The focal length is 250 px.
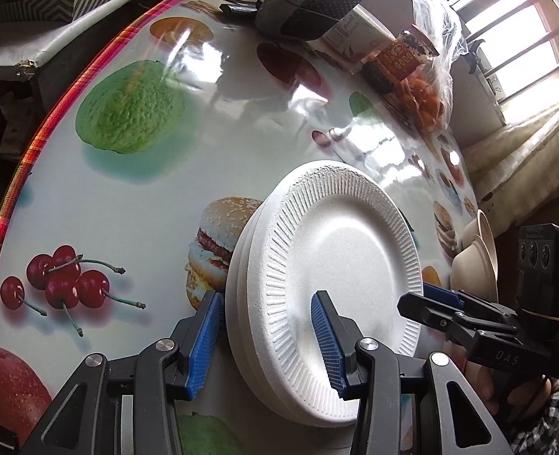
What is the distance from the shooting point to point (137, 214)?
115 mm

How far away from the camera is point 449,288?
0.903ft

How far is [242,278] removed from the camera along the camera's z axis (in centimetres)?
10.4

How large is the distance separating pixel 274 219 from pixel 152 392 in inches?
3.47

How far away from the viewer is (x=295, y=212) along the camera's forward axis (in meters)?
0.131

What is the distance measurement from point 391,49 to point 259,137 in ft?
1.004

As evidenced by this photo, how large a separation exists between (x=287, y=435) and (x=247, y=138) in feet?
0.674

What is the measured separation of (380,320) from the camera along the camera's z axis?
16.7 centimetres

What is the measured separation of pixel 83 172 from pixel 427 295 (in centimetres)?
28.2

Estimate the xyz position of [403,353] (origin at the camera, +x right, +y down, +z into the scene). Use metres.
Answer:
(0.102, 0.100, 0.163)

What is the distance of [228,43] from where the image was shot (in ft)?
0.642

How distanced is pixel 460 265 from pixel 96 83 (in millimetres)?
404

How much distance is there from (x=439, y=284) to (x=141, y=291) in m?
0.315

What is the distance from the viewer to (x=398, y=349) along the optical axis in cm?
16.5

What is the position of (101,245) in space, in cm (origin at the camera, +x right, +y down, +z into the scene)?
(-8.9, 0.8, 10.1)

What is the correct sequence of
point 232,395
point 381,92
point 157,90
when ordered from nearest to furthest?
point 232,395 < point 157,90 < point 381,92

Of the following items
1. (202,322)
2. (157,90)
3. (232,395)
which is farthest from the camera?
(157,90)

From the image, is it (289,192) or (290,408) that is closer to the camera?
(290,408)

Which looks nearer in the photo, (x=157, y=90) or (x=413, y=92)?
(x=157, y=90)

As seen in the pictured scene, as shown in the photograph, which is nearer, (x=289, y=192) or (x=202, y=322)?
(x=202, y=322)

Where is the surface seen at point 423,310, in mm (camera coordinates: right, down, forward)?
(105, 58, 150)

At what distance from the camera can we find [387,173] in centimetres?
25.7

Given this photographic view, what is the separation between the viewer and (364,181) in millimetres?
176
